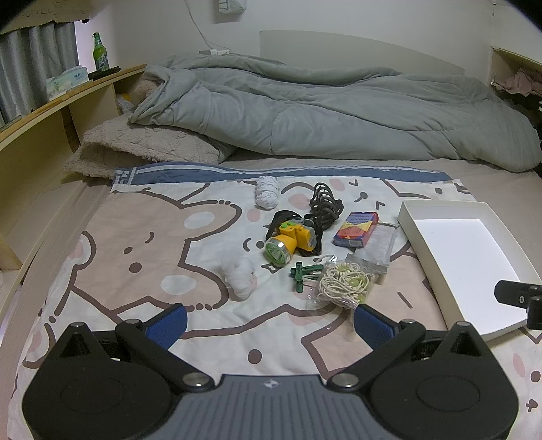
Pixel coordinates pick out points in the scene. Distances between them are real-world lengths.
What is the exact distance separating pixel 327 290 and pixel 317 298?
0.018m

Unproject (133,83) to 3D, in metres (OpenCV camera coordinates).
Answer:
(-0.660, -0.792, 0.898)

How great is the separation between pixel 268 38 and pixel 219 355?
4.049ft

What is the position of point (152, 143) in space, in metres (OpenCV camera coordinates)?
(-0.310, -0.274, 0.575)

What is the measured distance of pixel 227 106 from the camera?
24.69 inches

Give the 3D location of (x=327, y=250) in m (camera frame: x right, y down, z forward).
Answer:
(0.102, 0.006, 0.449)

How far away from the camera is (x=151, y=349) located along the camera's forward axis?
72 mm

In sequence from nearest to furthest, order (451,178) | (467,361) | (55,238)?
(467,361) → (55,238) → (451,178)

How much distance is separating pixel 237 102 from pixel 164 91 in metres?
0.220

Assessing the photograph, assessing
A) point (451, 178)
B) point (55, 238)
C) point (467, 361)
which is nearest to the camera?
point (467, 361)

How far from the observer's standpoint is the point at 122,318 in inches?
12.85

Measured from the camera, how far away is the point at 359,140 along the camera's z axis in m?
0.684

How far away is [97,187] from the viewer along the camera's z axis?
0.614 m

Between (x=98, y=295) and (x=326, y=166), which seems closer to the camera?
(x=98, y=295)

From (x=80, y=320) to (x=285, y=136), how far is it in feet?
2.197

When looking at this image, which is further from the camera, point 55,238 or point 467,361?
point 55,238

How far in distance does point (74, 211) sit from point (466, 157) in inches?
53.01

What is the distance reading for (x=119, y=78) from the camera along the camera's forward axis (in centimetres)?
70.5

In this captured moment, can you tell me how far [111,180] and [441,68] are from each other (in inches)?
64.03

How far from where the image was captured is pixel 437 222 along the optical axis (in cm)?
48.3

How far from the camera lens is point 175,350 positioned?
0.310 metres

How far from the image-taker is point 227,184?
0.580 m
